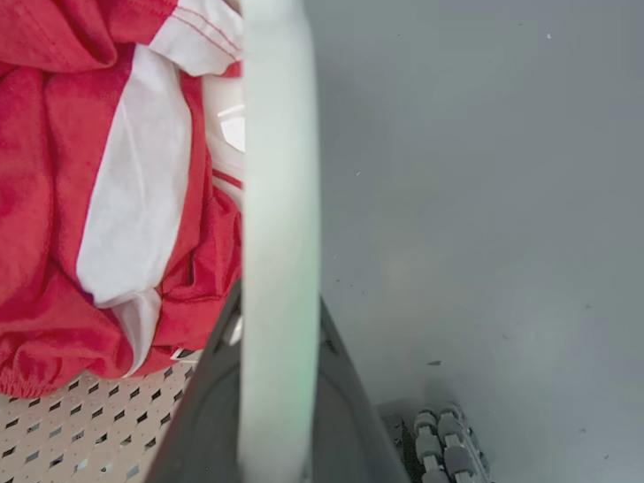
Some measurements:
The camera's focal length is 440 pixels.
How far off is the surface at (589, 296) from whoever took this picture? Maybe 28.3cm.
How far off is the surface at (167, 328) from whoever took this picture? It's roughly 22.5cm from the lens.
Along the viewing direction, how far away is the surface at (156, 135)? I'd estimate 19.3cm.
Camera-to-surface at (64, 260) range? Its depth is about 19.6cm.
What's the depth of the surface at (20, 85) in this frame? I'd estimate 18.9cm.
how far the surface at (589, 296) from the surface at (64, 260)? Just about 29.9cm.
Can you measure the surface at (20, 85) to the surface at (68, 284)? 9.6cm or so.
